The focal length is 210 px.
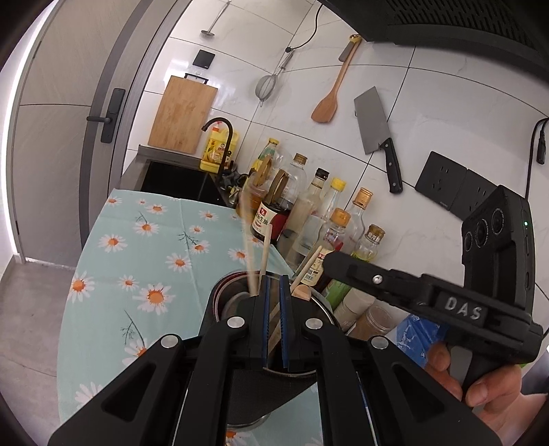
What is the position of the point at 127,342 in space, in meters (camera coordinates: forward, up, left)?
(0.192, -0.144, 0.189)

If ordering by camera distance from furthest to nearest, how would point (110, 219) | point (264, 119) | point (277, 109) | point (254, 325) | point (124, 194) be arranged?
point (264, 119) > point (277, 109) > point (124, 194) > point (110, 219) > point (254, 325)

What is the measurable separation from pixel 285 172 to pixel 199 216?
26.6 centimetres

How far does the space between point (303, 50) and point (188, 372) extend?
1.117 m

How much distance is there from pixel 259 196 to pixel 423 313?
0.588 meters

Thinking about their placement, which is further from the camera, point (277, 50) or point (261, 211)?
point (277, 50)

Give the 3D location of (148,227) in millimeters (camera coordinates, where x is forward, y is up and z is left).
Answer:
(421, 4, 289)

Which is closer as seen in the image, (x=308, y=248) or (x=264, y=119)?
(x=308, y=248)

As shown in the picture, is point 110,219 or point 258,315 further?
point 110,219

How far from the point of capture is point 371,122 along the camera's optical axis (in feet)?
1.402

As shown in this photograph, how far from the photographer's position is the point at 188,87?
2.545 ft

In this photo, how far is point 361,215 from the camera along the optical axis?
1.363ft

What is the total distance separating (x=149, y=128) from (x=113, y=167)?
284mm

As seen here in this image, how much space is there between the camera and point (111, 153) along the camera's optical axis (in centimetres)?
78.3

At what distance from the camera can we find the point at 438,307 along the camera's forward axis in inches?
2.82

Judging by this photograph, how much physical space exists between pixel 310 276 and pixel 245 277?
0.880ft

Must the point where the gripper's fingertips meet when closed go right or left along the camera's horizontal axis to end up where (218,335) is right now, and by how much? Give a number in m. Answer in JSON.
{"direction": "left", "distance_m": 0.021}

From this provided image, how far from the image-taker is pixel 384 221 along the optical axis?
0.402 metres

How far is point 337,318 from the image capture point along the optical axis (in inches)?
14.93

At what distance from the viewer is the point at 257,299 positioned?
98mm

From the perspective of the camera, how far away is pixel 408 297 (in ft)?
0.292

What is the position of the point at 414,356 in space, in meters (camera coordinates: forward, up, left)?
(0.246, -0.209, -0.227)

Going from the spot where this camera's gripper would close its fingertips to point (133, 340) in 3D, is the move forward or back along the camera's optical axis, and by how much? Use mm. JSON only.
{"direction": "forward", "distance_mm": 70}

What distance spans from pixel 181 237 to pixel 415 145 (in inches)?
21.59

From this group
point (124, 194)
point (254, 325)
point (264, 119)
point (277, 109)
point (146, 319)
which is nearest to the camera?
point (254, 325)

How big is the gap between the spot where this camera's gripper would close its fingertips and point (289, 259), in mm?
407

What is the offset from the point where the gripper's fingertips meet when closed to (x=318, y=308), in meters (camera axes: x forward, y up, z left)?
(0.048, -0.036, -0.039)
